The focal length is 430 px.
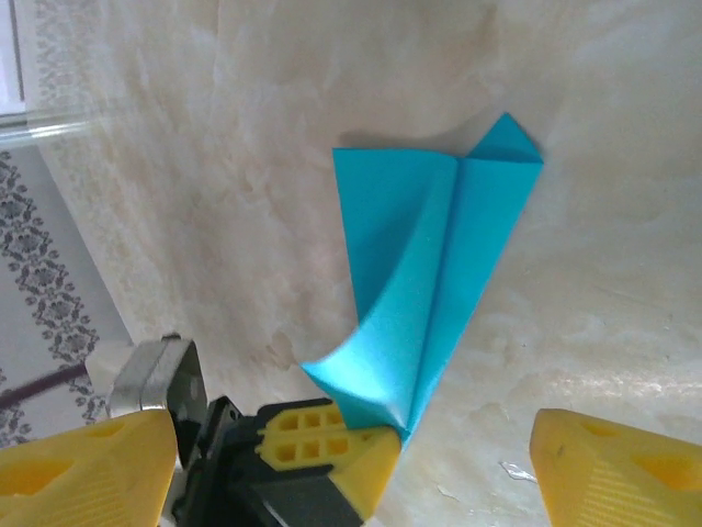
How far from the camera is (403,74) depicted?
0.14 meters

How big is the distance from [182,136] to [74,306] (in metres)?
0.58

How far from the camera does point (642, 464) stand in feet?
0.23

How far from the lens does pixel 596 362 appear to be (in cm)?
12.5

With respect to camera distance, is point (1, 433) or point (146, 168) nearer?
point (146, 168)

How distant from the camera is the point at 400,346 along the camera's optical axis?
0.539ft

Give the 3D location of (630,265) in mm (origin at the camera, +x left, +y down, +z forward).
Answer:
(-71, -1, 109)

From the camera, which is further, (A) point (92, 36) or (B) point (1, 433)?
(B) point (1, 433)

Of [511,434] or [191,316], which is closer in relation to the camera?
[511,434]

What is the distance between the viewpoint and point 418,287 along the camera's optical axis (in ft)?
0.51

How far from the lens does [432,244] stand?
0.484 ft

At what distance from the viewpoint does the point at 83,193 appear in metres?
0.56

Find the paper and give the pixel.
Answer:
(432, 231)

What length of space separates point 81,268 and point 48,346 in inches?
5.30

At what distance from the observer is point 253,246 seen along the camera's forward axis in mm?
257

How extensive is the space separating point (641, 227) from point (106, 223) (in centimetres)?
55.7

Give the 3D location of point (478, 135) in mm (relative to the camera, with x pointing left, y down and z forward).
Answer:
(-37, -39, 126)

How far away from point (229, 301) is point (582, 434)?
275 mm
